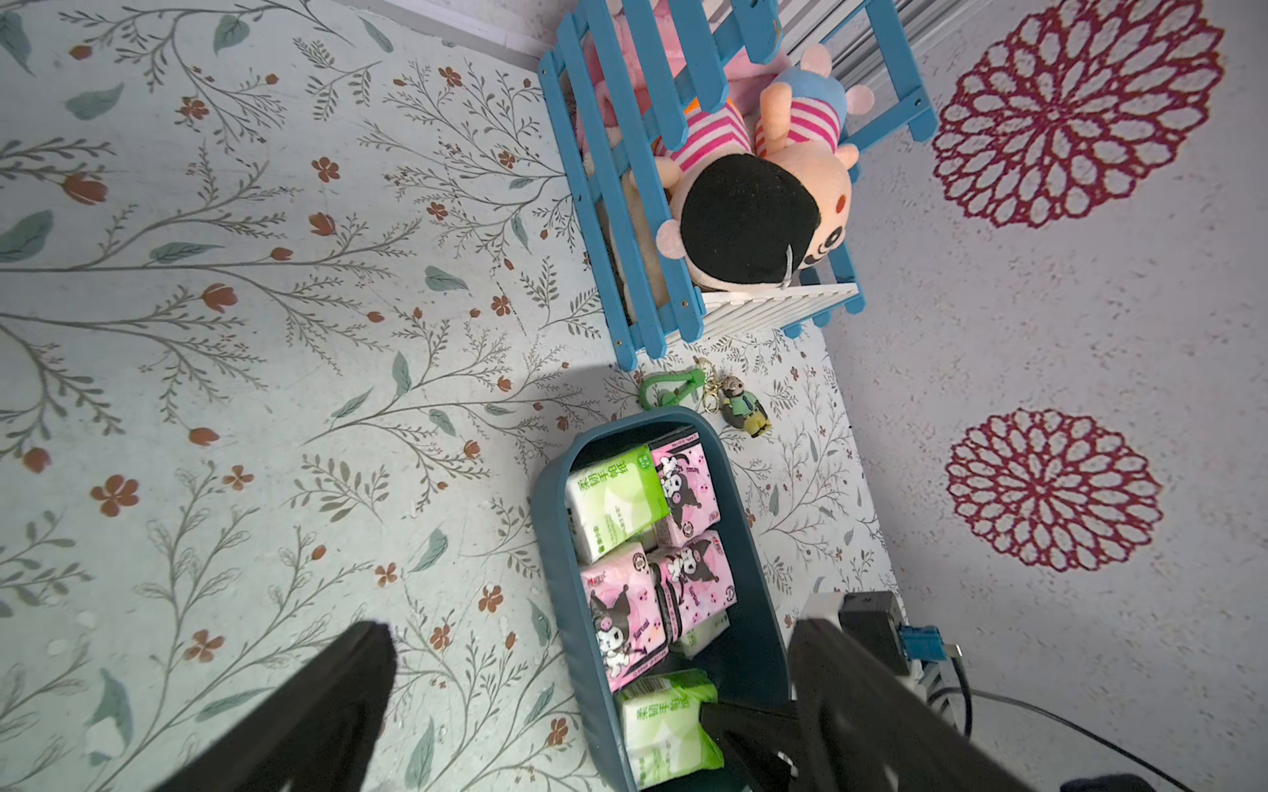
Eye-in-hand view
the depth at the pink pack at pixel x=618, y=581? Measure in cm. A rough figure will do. Estimated at 29cm.
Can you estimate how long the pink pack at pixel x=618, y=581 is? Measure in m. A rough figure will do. Roughly 0.08m.
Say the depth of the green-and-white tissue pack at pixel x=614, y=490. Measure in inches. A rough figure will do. About 12in.
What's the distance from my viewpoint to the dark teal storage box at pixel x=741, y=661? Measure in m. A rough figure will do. Roughly 0.38m from the viewpoint.
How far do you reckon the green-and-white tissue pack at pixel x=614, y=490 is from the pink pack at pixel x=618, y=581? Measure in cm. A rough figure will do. Just about 5cm.
